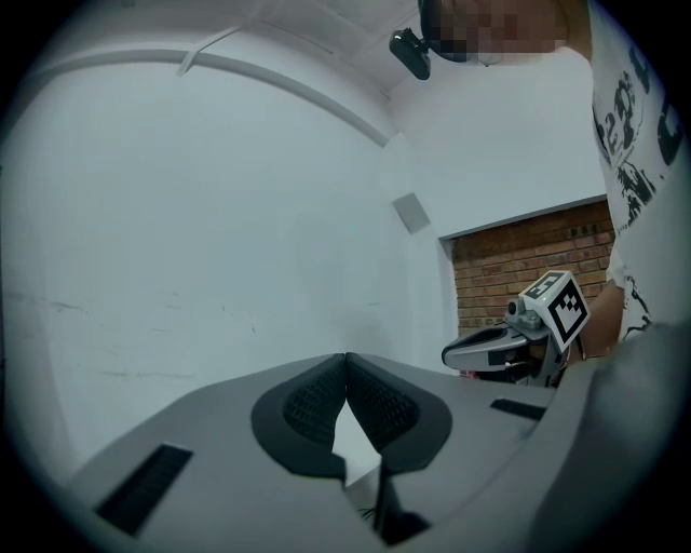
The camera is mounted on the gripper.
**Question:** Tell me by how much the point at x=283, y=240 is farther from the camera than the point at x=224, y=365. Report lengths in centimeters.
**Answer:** 15.5 cm.

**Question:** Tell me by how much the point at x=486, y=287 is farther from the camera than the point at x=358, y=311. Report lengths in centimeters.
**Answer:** 14.6 cm.

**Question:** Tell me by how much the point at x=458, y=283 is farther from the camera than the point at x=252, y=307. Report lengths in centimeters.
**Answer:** 52.1 cm.

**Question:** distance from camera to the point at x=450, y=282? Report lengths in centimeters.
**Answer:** 94.8 cm.

